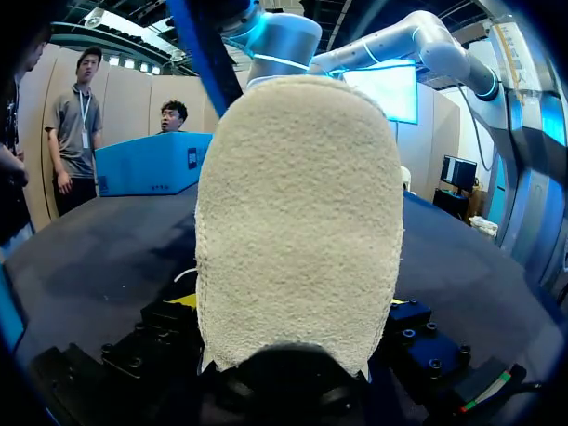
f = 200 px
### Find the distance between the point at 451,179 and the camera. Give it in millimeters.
1793 millimeters.

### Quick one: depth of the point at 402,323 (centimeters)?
5.9 centimeters.

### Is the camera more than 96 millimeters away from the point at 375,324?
No.

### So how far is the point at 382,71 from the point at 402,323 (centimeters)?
206.7 centimeters.

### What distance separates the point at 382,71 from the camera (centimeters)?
131.9 centimeters.

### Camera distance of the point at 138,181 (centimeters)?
38.0 centimeters.

